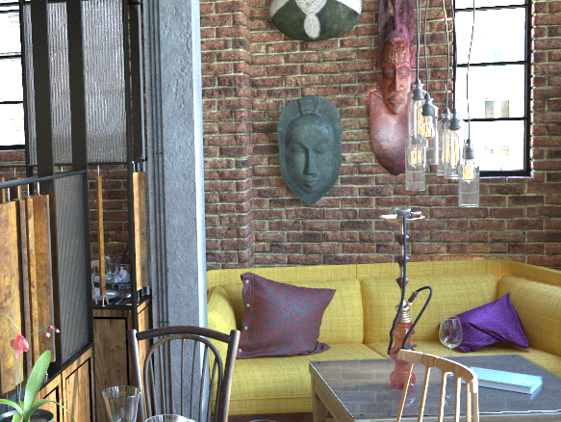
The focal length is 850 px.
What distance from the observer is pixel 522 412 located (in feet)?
10.6

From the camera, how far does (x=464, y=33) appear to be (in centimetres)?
506

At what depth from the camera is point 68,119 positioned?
3.38m

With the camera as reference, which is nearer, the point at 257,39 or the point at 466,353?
the point at 466,353

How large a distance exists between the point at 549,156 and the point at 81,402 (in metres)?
3.19

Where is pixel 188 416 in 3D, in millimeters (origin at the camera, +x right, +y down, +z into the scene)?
(-401, 901, 3713)

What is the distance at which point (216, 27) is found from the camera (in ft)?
15.4

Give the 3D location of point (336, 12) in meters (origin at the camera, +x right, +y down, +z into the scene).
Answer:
(0.30, -1.11, 4.86)

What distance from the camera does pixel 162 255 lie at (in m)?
3.65

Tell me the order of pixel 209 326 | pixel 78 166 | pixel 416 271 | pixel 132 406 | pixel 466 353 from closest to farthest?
pixel 132 406 < pixel 78 166 < pixel 209 326 < pixel 466 353 < pixel 416 271

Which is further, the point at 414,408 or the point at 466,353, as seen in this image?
the point at 466,353

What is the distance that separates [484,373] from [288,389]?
3.03 ft

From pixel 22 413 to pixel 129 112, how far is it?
1.66m

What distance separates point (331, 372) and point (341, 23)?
6.94 feet

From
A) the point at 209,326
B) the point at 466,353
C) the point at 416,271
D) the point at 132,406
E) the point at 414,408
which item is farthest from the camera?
the point at 416,271

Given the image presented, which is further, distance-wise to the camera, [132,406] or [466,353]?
[466,353]

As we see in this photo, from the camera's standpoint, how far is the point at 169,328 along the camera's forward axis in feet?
8.96

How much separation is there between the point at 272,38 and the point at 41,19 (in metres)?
2.71

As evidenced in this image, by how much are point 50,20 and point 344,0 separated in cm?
201

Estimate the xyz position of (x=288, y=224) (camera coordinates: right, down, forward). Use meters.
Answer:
(0.04, 0.08, 5.12)

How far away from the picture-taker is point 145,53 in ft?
11.7

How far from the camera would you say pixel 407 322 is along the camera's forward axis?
136 inches

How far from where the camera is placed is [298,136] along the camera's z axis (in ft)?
16.2
